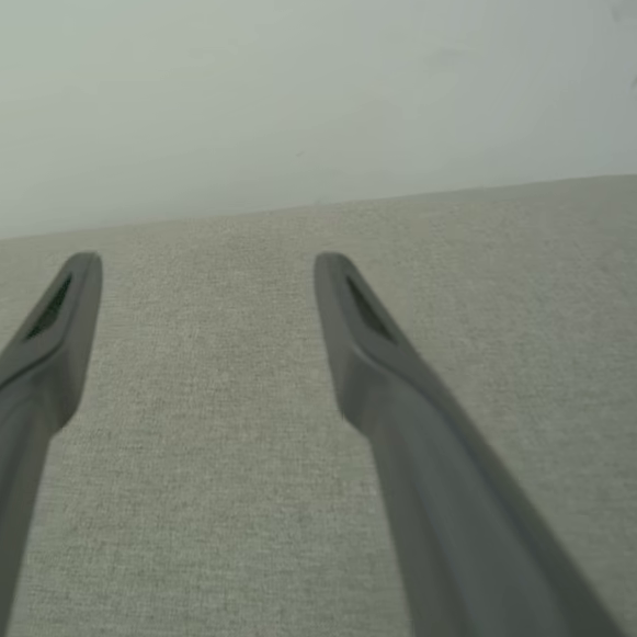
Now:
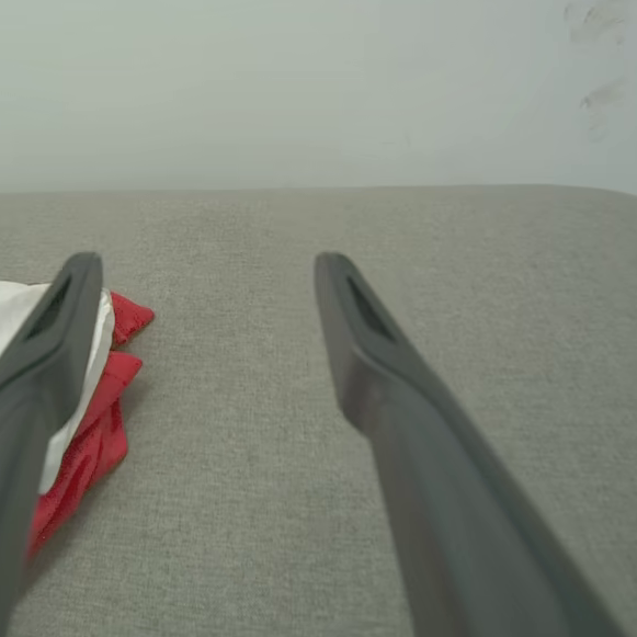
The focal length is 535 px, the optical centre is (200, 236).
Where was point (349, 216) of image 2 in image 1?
[388, 230]
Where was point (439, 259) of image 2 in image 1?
[494, 269]
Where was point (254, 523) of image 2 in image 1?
[312, 598]
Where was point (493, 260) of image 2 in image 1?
[557, 265]
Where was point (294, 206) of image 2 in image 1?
[328, 224]
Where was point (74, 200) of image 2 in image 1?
[97, 237]
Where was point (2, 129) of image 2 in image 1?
[25, 171]
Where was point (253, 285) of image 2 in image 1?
[290, 315]
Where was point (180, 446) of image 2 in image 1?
[221, 508]
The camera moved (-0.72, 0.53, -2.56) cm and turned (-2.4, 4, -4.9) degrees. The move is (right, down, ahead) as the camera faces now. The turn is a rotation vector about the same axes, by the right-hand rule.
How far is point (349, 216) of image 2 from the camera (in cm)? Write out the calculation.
In image 1: (388, 230)
Lens distortion: small
Without the rotation = (388, 230) rotated by (2.4, -4, 4.9) degrees = (348, 222)
Shift in y = 222 - 216 = 6 px, too small to triangulate
Depth ≈ 43.6 cm
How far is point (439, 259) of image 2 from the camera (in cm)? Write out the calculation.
In image 1: (494, 269)
Lens distortion: small
Without the rotation = (494, 269) rotated by (2.4, -4, 4.9) degrees = (444, 268)
Shift in y = 268 - 259 = 9 px, too small to triangulate
Depth ≈ 37.7 cm
